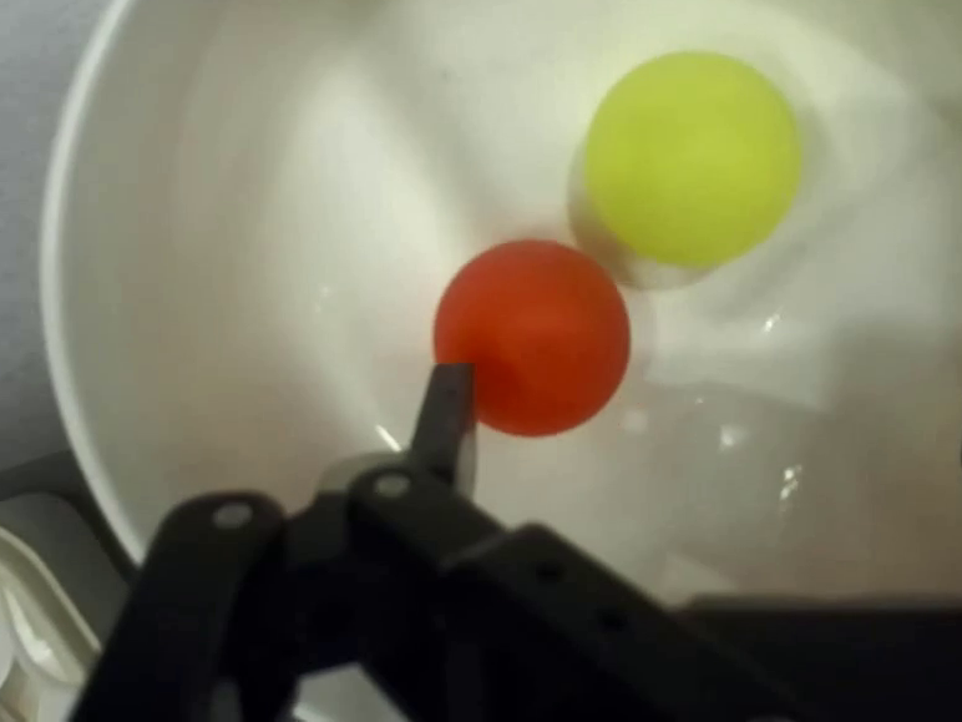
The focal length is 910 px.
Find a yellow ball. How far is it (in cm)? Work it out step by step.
Pixel: (692, 158)
Endpoints: (585, 160), (801, 160)
Size in the image = 801 - 585 = 216 px
Physical size ≈ 4.1 cm
Depth = focal length * physical size / size in the image = 910 * 4.1 / 216 = 17.3 cm
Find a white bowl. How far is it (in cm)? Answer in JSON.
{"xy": [65, 237], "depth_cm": 14.7}
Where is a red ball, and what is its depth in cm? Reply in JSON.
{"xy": [537, 329], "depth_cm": 16.2}
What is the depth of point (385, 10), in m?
0.177
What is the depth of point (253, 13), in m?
0.157
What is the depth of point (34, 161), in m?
0.215
